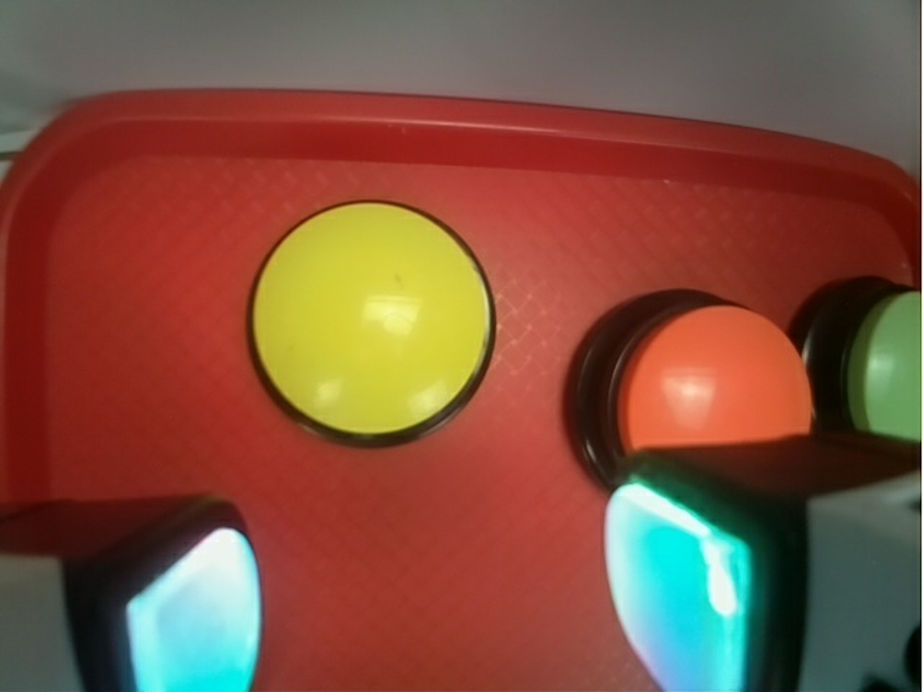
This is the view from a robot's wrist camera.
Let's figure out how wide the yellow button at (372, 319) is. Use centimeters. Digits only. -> 7.2
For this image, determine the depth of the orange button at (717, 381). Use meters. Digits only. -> 0.155
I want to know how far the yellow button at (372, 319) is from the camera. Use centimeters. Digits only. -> 14.2
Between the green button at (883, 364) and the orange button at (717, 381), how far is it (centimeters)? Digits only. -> 7.9
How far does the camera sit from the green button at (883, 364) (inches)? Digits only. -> 6.6
